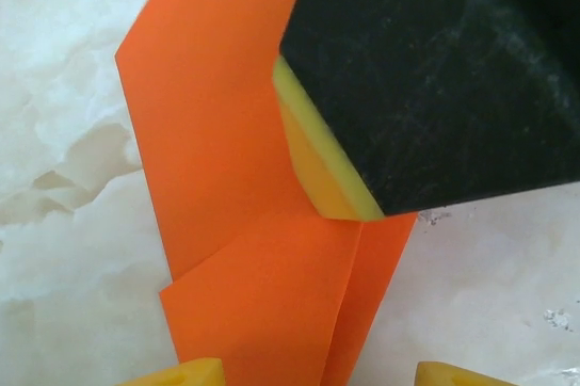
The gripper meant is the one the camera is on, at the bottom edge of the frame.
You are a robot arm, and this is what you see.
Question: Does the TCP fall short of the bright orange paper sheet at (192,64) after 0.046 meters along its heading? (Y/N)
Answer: Y

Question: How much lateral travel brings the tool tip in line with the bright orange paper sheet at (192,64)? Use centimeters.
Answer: 4.8 centimeters left

